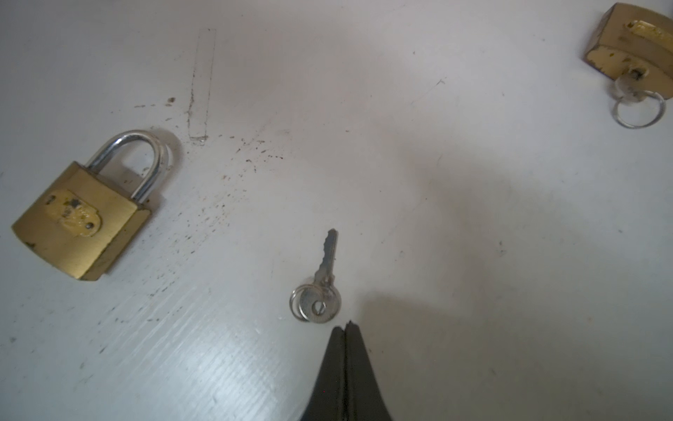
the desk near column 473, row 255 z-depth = 12.7 cm
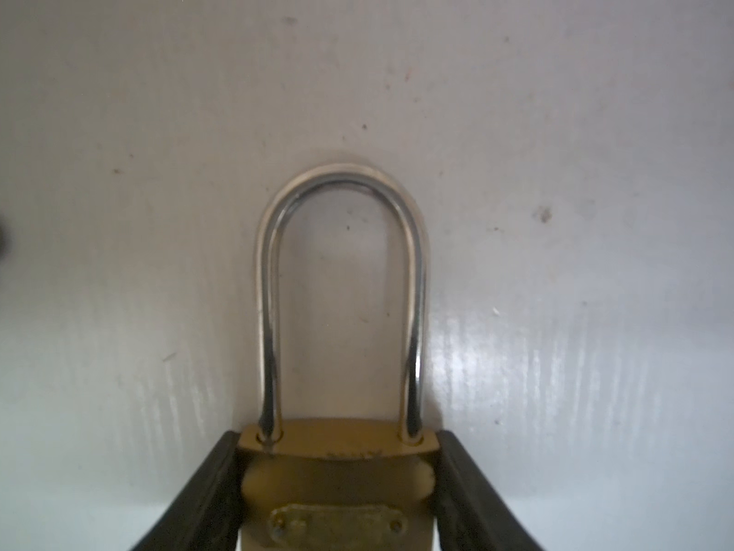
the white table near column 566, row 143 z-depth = 8.3 cm
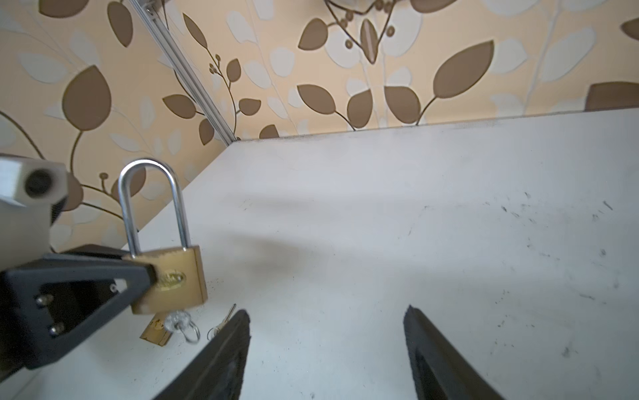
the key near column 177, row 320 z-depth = 18.5 cm
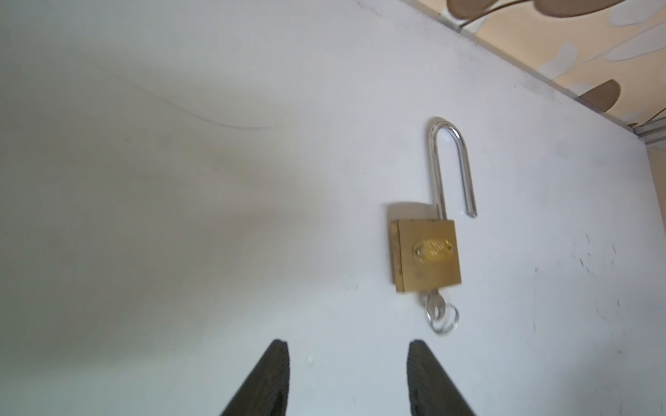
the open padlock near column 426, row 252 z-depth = 17.5 cm
